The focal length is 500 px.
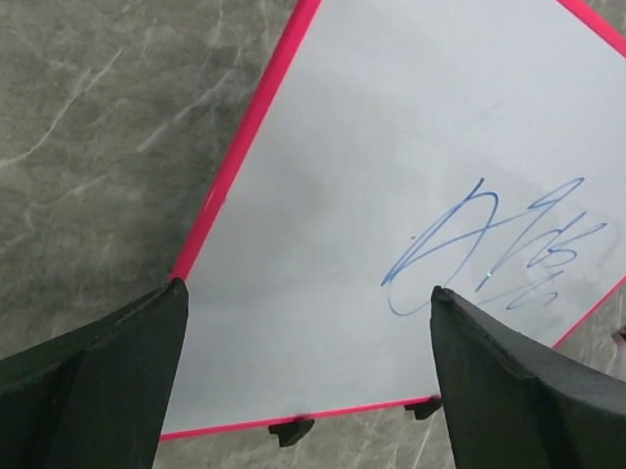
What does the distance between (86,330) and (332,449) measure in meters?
0.350

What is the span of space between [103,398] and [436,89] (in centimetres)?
16.5

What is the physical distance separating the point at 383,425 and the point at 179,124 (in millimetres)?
311

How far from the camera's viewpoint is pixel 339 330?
11.57 inches

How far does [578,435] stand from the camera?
6.2 centimetres

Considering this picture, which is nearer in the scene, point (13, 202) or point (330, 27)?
point (330, 27)

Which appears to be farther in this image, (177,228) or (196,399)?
(177,228)

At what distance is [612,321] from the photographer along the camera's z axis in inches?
29.18

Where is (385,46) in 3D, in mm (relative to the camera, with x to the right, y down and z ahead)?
(26, -67, 177)

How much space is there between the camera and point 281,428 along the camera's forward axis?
1.165 ft

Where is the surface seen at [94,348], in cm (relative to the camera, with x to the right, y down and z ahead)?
(-4.1, 2.1, 9.5)

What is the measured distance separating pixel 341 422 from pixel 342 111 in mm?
304

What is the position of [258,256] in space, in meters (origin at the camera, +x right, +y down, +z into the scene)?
(-0.024, 0.010, 0.223)

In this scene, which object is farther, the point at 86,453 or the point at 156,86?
the point at 156,86

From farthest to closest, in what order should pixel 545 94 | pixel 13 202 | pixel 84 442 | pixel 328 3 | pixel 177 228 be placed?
pixel 177 228
pixel 13 202
pixel 545 94
pixel 328 3
pixel 84 442

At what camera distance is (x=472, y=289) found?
1.087 feet

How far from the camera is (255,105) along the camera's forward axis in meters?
0.172

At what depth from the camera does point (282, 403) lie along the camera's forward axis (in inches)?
12.82

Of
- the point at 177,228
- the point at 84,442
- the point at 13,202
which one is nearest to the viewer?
the point at 84,442

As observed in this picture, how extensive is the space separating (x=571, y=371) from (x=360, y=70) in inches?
5.07

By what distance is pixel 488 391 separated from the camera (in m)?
0.096

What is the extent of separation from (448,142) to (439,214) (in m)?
0.047

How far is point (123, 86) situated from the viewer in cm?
28.7
